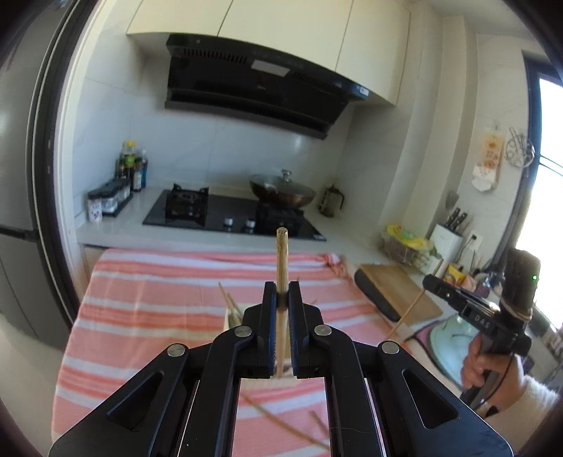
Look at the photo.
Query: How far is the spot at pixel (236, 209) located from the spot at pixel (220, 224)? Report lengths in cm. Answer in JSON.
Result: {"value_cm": 19.9}
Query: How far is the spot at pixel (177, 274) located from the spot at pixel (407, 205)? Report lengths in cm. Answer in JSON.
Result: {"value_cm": 109.8}
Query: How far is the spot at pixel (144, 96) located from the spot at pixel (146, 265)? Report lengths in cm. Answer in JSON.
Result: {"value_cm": 90.7}
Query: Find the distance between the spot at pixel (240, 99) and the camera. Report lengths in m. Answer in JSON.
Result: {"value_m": 0.883}
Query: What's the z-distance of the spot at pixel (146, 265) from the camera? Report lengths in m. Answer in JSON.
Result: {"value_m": 0.560}
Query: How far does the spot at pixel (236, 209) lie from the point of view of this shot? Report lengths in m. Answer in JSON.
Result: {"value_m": 1.015}
